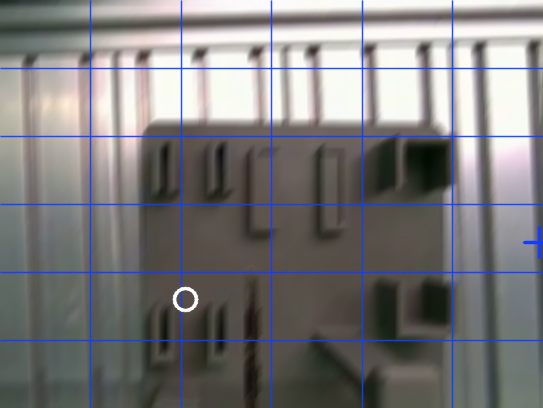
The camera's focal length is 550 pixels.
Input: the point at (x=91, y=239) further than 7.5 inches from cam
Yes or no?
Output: Yes
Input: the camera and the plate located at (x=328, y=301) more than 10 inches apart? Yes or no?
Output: Yes
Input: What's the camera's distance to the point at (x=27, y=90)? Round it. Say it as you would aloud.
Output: Fifteen inches
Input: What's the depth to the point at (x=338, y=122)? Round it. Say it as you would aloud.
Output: Sixteen inches
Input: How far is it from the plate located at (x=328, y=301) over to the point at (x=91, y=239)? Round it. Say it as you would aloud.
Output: Seven inches
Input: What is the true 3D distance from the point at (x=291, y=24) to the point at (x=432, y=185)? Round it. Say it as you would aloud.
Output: Six inches
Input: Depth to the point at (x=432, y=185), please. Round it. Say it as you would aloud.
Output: Fifteen inches
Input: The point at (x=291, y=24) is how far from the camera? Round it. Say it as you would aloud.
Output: Sixteen inches
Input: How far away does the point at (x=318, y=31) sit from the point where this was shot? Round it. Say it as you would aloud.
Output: Sixteen inches
